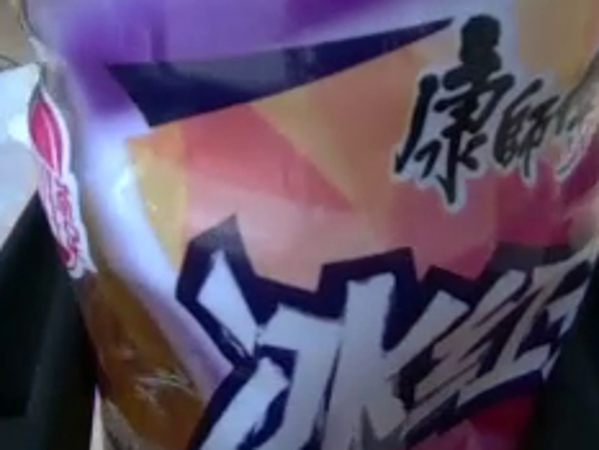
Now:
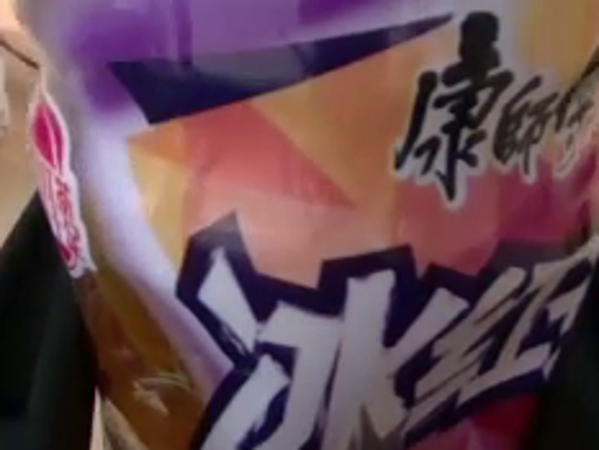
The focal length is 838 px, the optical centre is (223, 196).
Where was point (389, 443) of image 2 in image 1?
on the gripper
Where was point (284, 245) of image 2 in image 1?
moved
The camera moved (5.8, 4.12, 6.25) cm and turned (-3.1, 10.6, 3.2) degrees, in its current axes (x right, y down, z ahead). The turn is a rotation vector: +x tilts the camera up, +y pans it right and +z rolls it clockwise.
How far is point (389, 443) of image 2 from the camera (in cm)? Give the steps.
In image 1: it moves with the camera, so can't triangulate
Depth by eye ≈ 7.9 cm
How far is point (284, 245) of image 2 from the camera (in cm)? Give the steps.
In image 1: it moved, so can't triangulate
Depth by eye ≈ 6.7 cm
